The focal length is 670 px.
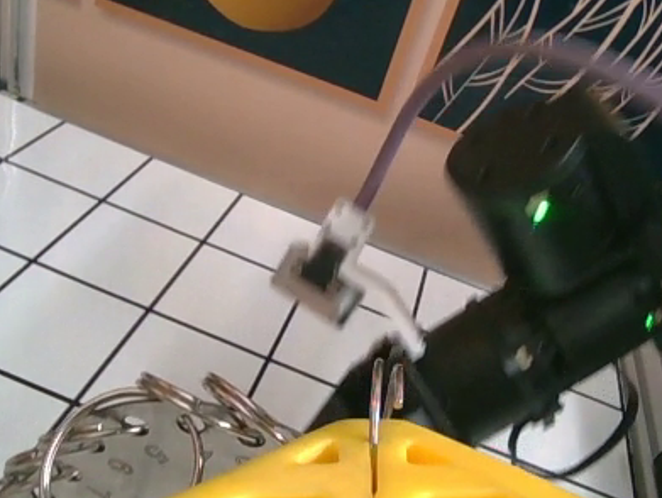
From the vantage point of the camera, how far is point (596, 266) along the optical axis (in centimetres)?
26.3

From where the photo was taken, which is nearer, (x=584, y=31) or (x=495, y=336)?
(x=495, y=336)

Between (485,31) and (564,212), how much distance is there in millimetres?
423

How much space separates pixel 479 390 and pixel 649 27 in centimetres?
45.1

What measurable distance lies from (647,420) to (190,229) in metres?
0.44

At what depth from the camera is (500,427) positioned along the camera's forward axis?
0.971 feet

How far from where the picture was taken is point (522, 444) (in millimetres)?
523

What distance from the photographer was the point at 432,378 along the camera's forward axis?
0.961 ft

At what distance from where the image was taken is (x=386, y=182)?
2.374 feet

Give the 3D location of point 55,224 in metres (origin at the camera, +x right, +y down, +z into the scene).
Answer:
(-0.232, -0.021, 0.571)

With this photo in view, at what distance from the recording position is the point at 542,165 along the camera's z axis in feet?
0.81

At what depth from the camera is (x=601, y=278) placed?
0.27m

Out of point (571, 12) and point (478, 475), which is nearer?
point (478, 475)

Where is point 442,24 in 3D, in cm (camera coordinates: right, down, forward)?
(10.7, -21.5, 62.8)

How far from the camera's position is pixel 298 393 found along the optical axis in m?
0.50

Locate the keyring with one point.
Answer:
(381, 398)

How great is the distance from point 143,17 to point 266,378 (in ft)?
1.38

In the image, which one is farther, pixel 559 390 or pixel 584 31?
pixel 584 31
